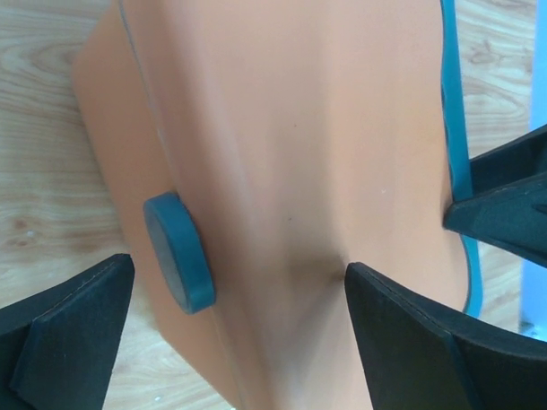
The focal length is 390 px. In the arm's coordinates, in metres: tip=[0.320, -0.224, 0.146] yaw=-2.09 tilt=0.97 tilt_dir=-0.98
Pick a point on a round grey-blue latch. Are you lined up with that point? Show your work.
Round grey-blue latch: pixel (178, 253)
Where the gripper would land, going straight down: (237, 267)
Offset right in the picture ≈ -0.025 m
Offset up in the picture ≈ 0.008 m
Picture right, in the arm's axes = (cos(yaw), sin(yaw)) = (cos(-2.09), sin(-2.09)) = (-0.496, -0.868)
Picture up, in the arm's axes = (-sin(yaw), cos(yaw)) = (0.868, -0.496)
Move = offset right · picture right + offset up · picture up = -0.025 · (-0.496, -0.868) + 0.008 · (0.868, -0.496) = (0.019, 0.018) m
New position = tip + move = (0.320, -0.224) + (0.019, 0.018) = (0.339, -0.206) m
Length of the move = √(0.019² + 0.018²) = 0.026 m
Lined up (within 0.02 m)? 0.026 ≥ 0.02, so no
